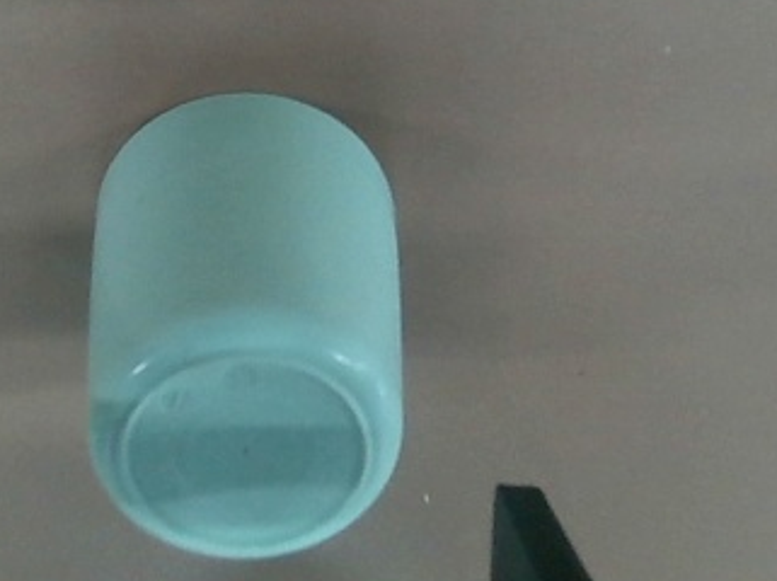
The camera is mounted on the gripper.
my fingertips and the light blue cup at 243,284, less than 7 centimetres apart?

Yes.

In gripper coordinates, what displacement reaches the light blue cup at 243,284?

0.3 centimetres to the right, then 3.8 centimetres up, then 0.6 centimetres forward.

